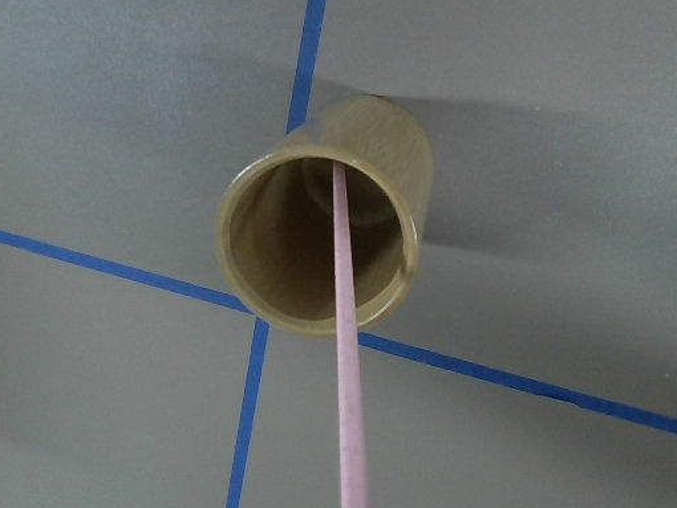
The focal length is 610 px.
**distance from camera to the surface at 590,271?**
Around 35.1 cm.

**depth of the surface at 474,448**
About 40.9 cm from the camera.

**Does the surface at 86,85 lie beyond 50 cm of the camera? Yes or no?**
no

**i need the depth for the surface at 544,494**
Its depth is about 41.2 cm.

